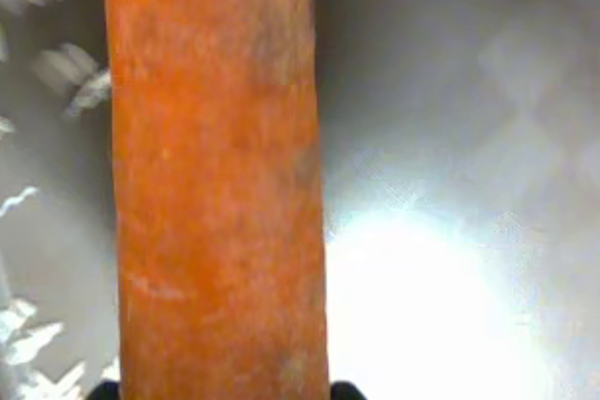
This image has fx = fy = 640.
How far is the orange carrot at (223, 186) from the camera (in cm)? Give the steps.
Physical size ~ 2.5 cm
Opposite edges: (116, 190), (319, 183)
Size in pixels = sqrt((319 - 116)**2 + (190 - 183)**2) = 203 px
Distance = focal length * physical size / size in pixels = 640 * 2.5 / 203 = 7.9 cm
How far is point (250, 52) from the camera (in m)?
0.073
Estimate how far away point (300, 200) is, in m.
0.078
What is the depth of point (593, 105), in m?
0.098
